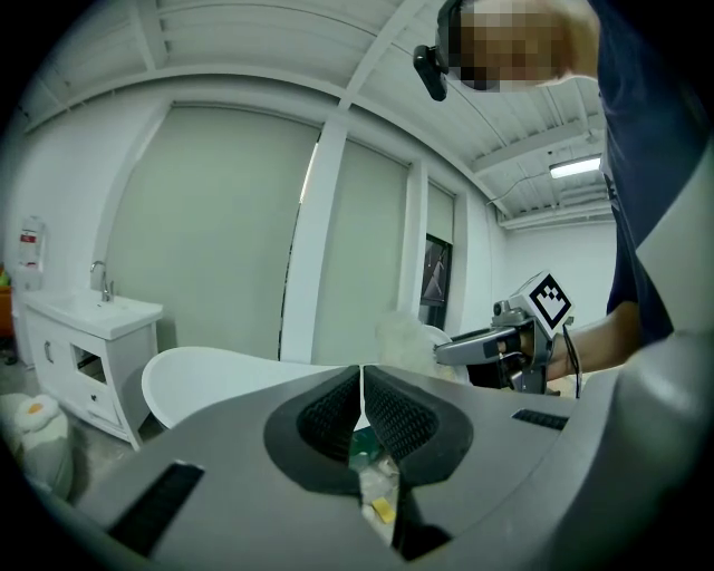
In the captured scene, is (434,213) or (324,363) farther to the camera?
(434,213)

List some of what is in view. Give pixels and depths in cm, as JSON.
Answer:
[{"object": "bathtub", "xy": [212, 374], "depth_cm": 68.0}]

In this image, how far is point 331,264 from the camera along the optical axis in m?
1.275

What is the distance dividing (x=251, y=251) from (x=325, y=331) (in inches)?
31.19

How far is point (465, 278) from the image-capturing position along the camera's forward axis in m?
1.780

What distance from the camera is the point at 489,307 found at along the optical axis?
2.041 metres

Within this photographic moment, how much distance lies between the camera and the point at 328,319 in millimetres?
1278

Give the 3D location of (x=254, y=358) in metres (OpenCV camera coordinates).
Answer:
(-0.610, 0.435, 0.862)

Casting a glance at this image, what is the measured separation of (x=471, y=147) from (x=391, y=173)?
1.047 m

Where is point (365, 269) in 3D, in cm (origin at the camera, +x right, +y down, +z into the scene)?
(6.3, -13.5, 139.4)

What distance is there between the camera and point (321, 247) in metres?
1.103

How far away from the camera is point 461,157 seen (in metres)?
1.470

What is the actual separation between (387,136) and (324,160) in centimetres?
70.1

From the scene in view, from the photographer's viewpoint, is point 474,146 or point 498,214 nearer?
point 474,146

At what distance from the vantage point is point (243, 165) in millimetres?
926

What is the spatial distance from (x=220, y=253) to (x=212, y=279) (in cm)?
17.7

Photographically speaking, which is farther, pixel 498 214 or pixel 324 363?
pixel 498 214

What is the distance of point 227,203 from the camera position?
90.8cm
